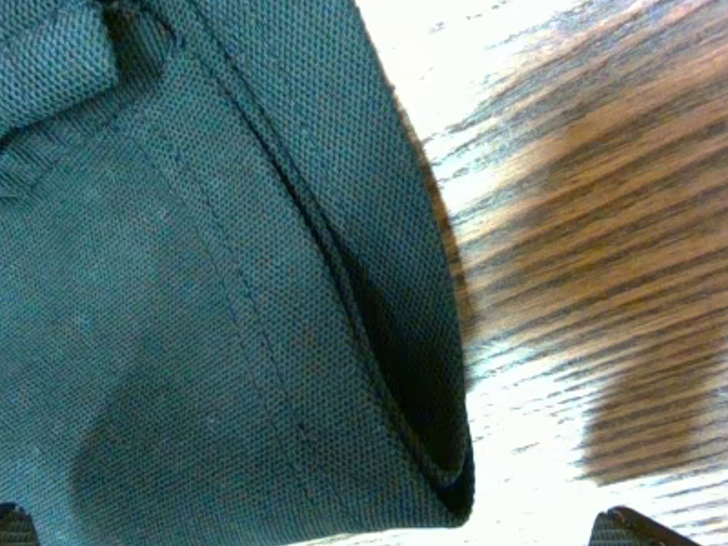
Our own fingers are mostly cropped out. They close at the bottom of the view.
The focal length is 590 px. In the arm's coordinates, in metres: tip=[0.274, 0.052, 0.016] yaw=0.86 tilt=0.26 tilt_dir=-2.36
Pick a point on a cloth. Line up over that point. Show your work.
Cloth: at (95, 297)
Spot straight below the gripper: (330, 486)
Offset right in the picture ~ -0.051 m
Offset up in the picture ~ 0.027 m
Picture right, in the arm's axes = (cos(yaw), sin(yaw)) = (cos(0.86), sin(0.86)) = (0.652, 0.758)
Picture up, in the arm's axes = (-sin(yaw), cos(yaw)) = (-0.758, 0.652)
Move = offset right * picture right + offset up * picture up = -0.051 * (0.652, 0.758) + 0.027 * (-0.758, 0.652) = (-0.054, -0.021) m
Target = tip + move = (0.274, 0.052) + (-0.054, -0.021) = (0.220, 0.031) m
Length of the move = sqrt((-0.054)**2 + (-0.021)**2) = 0.058 m
Lined up before the move (within 0.02 m)? 0.058 >= 0.02, so no
